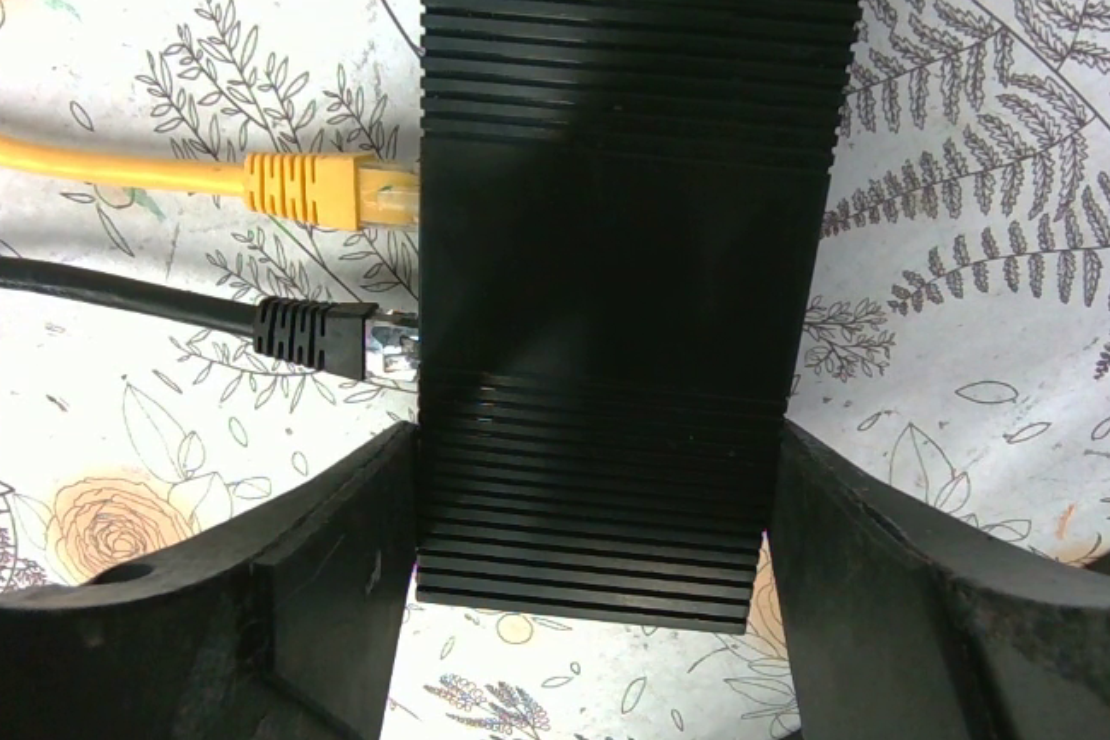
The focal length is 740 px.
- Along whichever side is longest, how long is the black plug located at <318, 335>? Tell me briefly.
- About 0.9 inches.
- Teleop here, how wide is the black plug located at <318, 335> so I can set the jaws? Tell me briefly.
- Around 0.5 inches across.
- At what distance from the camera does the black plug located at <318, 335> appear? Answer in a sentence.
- It's about 5.5 inches away.
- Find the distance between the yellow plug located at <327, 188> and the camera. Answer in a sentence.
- It's 5.2 inches away.
